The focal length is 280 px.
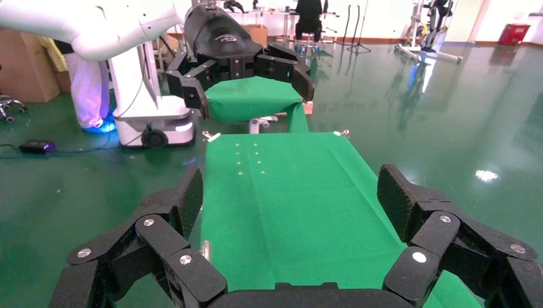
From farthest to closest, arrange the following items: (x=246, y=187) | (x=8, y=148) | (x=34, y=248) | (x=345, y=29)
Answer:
(x=345, y=29)
(x=8, y=148)
(x=34, y=248)
(x=246, y=187)

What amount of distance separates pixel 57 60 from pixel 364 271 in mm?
3945

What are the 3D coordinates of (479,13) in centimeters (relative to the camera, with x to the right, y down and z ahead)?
(394.3, -275.3, 529.5)

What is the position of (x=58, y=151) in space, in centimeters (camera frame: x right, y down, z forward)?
(-176.2, -4.9, 226.9)

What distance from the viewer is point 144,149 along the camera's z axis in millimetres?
2264

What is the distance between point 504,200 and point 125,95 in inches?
108.13

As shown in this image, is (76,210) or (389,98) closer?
(76,210)

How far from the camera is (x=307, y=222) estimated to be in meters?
0.764

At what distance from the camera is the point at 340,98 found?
3.243 metres

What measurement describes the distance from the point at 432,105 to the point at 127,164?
121.32 inches

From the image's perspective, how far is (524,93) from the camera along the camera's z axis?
3.365 m

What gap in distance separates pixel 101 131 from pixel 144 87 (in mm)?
768

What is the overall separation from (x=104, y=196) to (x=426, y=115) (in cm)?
295.9

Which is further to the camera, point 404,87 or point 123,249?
point 404,87

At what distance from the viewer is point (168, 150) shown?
7.379 feet

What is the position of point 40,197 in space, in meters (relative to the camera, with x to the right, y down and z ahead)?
(-1.504, 0.263, 1.787)

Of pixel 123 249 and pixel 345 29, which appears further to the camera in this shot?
pixel 345 29

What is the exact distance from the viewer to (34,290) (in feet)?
4.098

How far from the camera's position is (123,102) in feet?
6.977

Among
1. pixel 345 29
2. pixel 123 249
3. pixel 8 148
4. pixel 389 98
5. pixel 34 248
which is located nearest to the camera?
pixel 123 249

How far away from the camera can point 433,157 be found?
2.217m

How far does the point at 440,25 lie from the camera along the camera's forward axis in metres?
4.601

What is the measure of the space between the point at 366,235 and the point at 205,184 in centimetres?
50.9
